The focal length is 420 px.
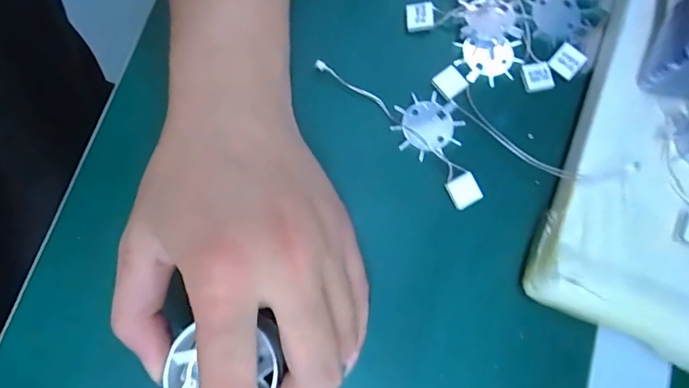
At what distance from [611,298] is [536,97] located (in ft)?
0.391

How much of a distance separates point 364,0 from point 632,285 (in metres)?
0.214

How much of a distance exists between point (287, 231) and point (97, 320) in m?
0.138

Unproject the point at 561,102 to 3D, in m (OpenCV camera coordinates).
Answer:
(0.127, -0.053, 0.248)

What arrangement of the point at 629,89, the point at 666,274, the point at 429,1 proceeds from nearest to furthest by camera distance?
the point at 666,274
the point at 629,89
the point at 429,1

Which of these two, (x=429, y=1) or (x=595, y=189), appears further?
(x=429, y=1)

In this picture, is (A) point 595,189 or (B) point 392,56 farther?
(B) point 392,56

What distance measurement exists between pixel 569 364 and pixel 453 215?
3.71 inches

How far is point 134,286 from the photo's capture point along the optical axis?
18.2cm

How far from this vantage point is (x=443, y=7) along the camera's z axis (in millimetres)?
261

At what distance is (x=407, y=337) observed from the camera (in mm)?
252

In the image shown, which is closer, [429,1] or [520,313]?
[520,313]

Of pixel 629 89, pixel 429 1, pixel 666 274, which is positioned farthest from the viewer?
pixel 429 1

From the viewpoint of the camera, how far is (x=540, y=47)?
0.838ft

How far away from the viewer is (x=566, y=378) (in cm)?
21.7

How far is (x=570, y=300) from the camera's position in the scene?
0.668 feet

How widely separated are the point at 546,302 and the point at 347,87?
0.157 meters

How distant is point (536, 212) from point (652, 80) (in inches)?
3.59

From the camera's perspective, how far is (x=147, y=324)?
18.3cm

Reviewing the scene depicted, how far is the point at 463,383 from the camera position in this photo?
23.9 centimetres

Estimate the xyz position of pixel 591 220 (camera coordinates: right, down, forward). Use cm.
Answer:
(12.2, 1.3, 21.0)

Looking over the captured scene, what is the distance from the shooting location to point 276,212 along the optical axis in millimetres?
172

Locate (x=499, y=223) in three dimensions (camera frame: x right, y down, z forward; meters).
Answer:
(0.083, 0.016, 0.228)
